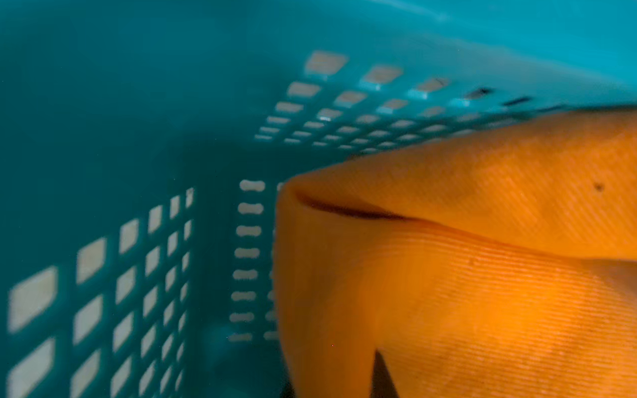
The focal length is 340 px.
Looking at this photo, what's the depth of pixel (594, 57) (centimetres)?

5.7 cm, roughly.

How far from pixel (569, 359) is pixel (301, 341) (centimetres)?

I get 8.7 cm.

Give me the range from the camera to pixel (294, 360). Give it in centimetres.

Close to 8.4 cm.

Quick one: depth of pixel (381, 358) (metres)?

That's 0.087 m.

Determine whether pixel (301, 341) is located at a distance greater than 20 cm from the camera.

Nope

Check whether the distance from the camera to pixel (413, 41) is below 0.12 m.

Yep

